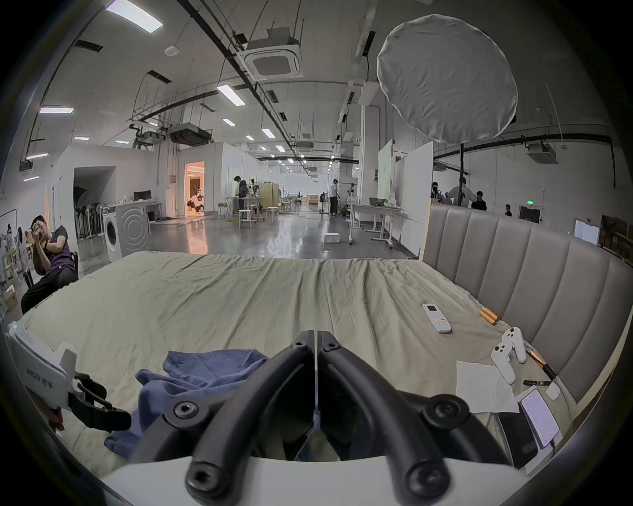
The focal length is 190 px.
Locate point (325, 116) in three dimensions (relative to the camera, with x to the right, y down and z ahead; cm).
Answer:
(36.8, -550.5, 622.8)

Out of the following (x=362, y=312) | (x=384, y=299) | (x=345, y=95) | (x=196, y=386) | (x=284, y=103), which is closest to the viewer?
(x=196, y=386)

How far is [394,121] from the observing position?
494.7 centimetres

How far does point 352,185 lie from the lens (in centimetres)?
677.6

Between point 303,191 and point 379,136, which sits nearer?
point 379,136

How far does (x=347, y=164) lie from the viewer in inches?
264.71

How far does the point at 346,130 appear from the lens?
20.266 ft

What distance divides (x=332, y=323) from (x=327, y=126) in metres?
8.299

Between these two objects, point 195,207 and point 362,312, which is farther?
point 195,207

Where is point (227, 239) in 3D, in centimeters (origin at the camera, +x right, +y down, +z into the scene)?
(-176.6, -26.9, 343.9)

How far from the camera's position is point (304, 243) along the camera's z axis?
10.914 feet

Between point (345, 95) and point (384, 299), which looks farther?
point (345, 95)

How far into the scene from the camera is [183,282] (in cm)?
63.0

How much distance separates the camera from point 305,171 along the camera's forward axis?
22.740 ft

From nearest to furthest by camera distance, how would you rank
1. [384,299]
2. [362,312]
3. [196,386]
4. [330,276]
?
[196,386] < [362,312] < [384,299] < [330,276]

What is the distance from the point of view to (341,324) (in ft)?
1.572

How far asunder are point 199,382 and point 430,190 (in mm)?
2860

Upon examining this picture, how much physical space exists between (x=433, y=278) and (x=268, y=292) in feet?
2.385

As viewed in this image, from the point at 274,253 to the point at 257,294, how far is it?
218.9cm

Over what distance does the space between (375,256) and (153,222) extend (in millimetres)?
7276

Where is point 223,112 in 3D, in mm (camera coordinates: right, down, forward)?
(-3604, -5468, 5298)

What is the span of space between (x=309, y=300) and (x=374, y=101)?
272.46 inches

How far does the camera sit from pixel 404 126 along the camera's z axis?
17.713 ft
